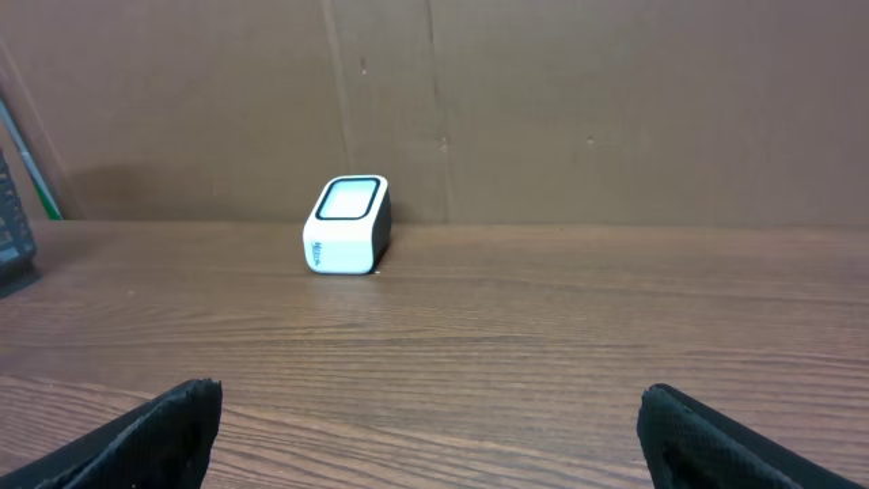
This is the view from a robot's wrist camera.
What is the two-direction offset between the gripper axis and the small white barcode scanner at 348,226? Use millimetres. It's 100 mm left and 128 mm down.
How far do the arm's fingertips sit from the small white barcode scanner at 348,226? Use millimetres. 441 mm from the fingertips.
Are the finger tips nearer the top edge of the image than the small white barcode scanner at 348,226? No.
